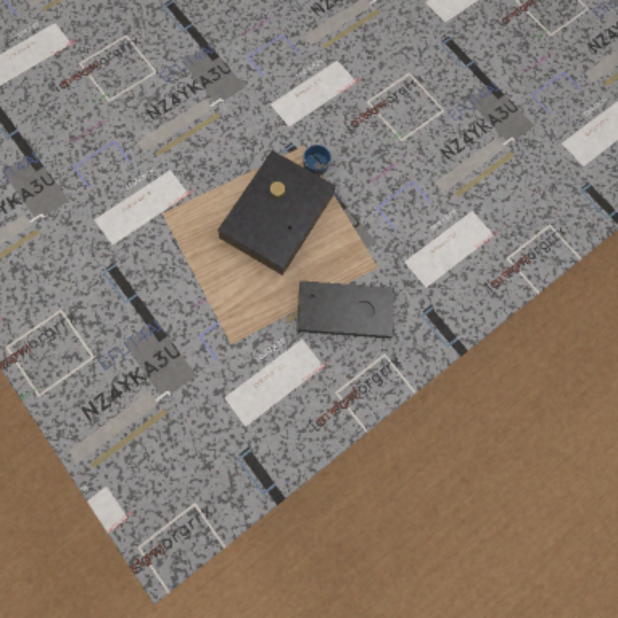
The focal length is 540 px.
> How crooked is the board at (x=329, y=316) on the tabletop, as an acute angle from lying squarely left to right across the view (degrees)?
3°
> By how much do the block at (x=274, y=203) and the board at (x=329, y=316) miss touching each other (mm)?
30mm
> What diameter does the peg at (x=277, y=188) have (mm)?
23mm
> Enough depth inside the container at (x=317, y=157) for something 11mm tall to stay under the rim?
yes
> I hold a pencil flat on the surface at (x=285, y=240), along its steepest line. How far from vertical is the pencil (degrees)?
90°
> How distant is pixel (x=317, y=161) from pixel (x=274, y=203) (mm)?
121mm
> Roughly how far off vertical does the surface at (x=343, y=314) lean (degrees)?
90°
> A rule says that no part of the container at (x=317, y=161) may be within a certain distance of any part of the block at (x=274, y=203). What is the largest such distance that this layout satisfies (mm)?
10mm
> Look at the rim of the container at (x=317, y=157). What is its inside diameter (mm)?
42mm
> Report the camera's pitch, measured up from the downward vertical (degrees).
14°
